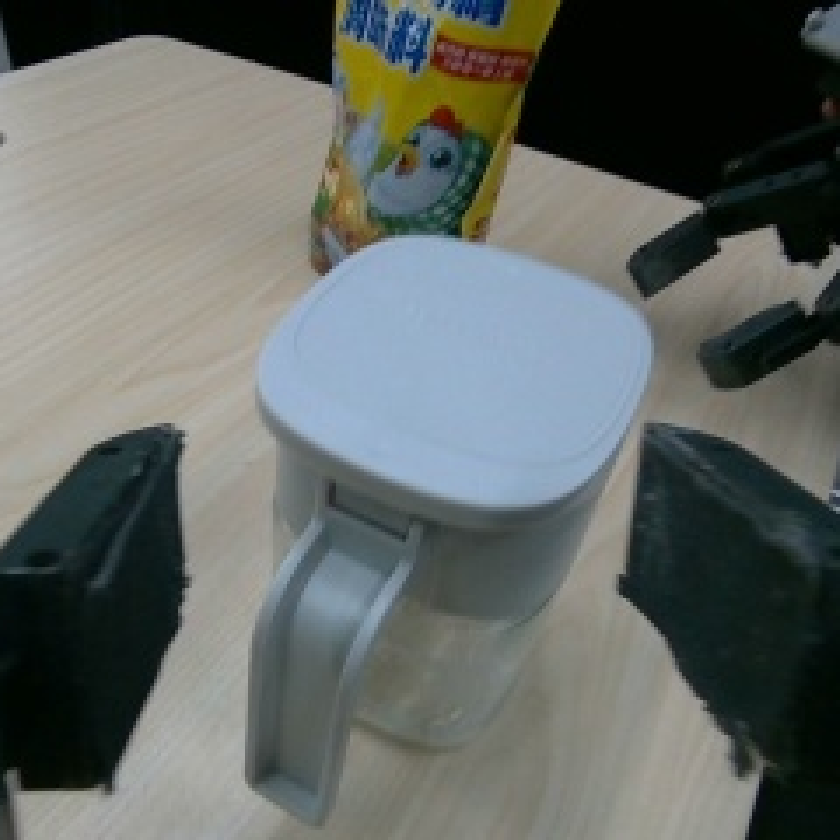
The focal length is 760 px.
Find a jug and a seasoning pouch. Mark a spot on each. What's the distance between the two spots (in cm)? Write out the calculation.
Jug: pixel (456, 358), depth ~ 15.6 cm
Seasoning pouch: pixel (435, 57), depth ~ 29.5 cm
Difference in the image plane ~ 12.9 cm
Depth difference = 29.5 - 15.6 = 13.9 cm
Distance = sqrt(difference in the image plane**2 + depth difference**2) = sqrt(12.9**2 + 13.9**2) = 19.0 cm
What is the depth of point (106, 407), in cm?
30.7
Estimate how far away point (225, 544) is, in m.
0.261
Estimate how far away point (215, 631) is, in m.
0.236
